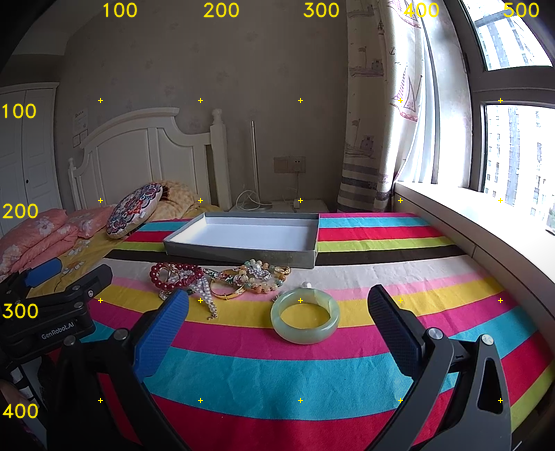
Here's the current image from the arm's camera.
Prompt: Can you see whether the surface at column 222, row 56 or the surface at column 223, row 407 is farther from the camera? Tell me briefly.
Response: It's the surface at column 222, row 56.

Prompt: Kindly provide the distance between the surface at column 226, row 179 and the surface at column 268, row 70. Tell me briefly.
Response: About 0.677 metres, straight-line.

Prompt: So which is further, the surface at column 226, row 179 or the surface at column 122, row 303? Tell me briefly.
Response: The farther one is the surface at column 226, row 179.

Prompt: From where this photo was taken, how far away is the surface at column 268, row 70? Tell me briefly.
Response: 0.943 metres or so.

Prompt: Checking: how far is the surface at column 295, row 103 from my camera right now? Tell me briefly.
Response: Around 1.017 metres.

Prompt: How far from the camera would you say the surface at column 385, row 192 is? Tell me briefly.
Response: I'd say 0.644 metres.

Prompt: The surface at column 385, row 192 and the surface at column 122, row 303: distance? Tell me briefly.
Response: Straight line: 0.754 metres.

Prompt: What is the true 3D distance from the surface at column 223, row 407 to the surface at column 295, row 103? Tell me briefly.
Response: Looks like 1.227 metres.

